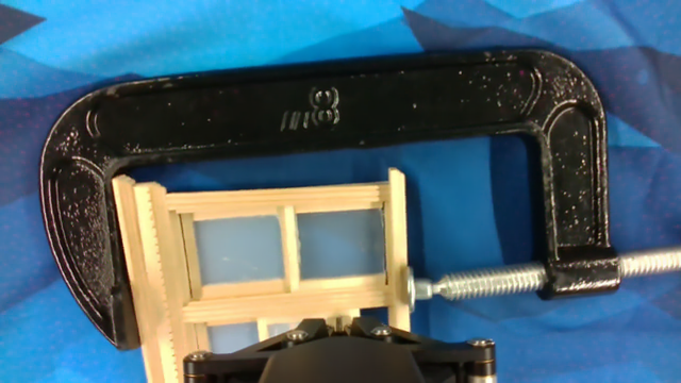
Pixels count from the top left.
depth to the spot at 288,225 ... 0.269 meters.
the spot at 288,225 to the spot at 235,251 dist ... 0.035 meters.
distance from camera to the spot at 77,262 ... 0.257 meters.
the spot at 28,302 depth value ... 0.280 meters.
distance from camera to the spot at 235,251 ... 0.274 meters.
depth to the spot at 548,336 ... 0.290 meters.
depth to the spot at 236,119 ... 0.252 meters.
